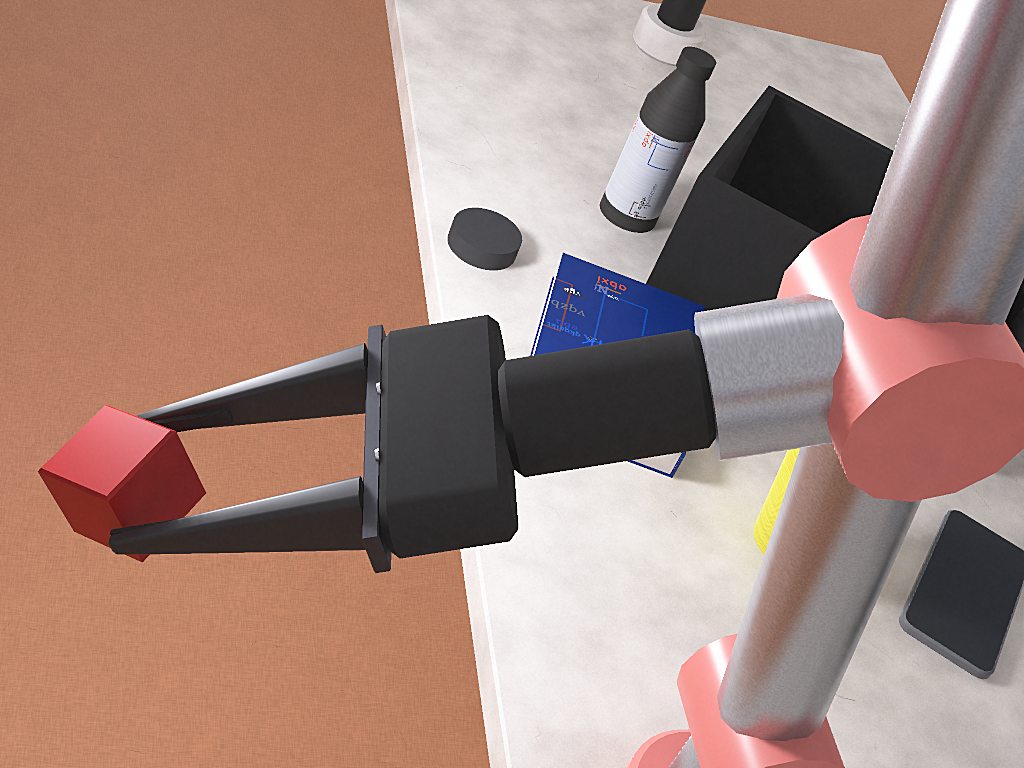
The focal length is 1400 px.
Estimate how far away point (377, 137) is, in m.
2.335
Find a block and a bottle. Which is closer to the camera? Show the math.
Block: at (121, 476), depth ~ 49.4 cm
Bottle: at (659, 144), depth ~ 116.1 cm
Compare the depths: 49.4 < 116.1
Closer: block
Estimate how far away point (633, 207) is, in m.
1.203
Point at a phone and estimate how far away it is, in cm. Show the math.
Location: (965, 594)
Edge pixels: (919, 572), (1013, 614)
Size in the image = sqrt((1013 - 919)**2 + (614 - 572)**2) = 103 px
Actual size ~ 7.4 cm
Depth = focal length * actual size / size in the image = 1400 * 7.4 / 103 = 100.6 cm
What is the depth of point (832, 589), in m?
0.599
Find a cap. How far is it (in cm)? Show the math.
Location: (484, 239)
Edge pixels: (451, 226), (517, 252)
Size in the image = sqrt((517 - 451)**2 + (252 - 226)**2) = 71 px
Actual size ~ 5.7 cm
Depth = focal length * actual size / size in the image = 1400 * 5.7 / 71 = 112.4 cm
